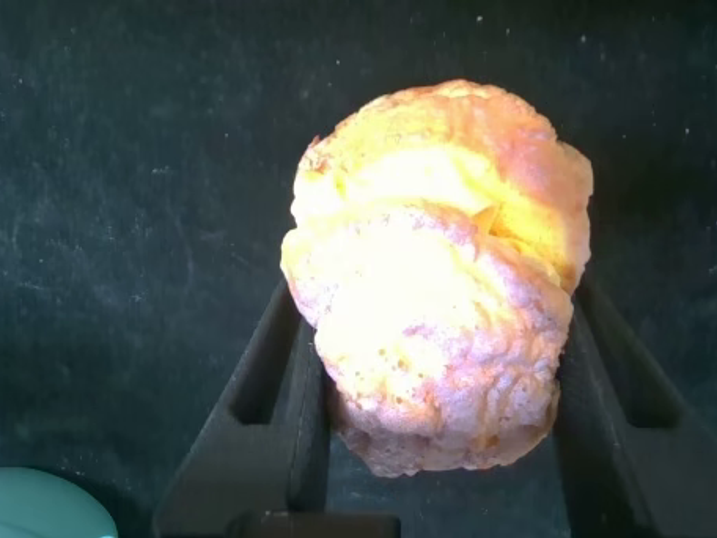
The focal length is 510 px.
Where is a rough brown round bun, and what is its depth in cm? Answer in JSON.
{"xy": [436, 246], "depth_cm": 7.8}
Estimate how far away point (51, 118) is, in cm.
11.5
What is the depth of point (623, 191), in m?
0.12
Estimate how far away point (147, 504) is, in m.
0.17
